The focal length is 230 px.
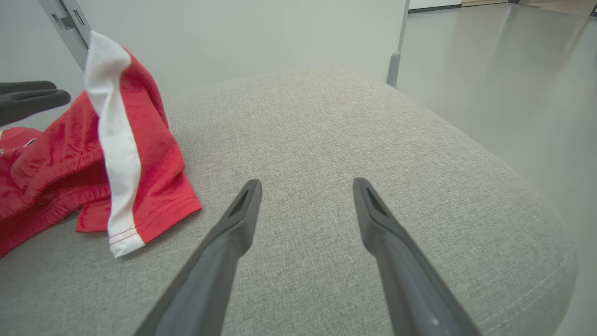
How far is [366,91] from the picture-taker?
1.189 feet

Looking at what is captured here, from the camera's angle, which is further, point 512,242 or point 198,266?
point 512,242

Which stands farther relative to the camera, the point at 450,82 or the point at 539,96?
the point at 450,82

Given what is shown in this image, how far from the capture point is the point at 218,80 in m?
0.752

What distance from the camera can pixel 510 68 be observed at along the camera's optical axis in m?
1.569

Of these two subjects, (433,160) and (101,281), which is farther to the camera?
(433,160)

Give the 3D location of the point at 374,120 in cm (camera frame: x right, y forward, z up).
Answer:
(9.8, 29.3, 6.1)

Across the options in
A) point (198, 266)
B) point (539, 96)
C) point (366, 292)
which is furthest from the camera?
point (539, 96)

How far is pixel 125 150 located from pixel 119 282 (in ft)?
0.325

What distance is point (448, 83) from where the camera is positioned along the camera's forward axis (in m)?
1.472

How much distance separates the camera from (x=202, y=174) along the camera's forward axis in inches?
9.11

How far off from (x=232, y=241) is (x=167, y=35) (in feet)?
2.513

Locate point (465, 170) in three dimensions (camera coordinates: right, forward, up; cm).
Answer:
(16.9, 22.7, -0.2)

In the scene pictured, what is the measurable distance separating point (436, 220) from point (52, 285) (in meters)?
0.302

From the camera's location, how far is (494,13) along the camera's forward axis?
8.811 ft

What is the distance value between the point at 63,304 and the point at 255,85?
35.5cm

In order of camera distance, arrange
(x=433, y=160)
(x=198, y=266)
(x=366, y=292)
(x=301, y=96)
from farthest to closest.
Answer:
(x=301, y=96) > (x=433, y=160) > (x=366, y=292) > (x=198, y=266)

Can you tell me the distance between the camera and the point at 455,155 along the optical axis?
0.797 feet

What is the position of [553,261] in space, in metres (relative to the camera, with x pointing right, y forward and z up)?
(0.202, 0.169, -0.073)

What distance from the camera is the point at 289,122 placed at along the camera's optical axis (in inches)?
11.56

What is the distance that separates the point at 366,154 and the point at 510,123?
1235 millimetres

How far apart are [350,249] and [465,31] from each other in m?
3.112

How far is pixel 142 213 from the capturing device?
182 mm
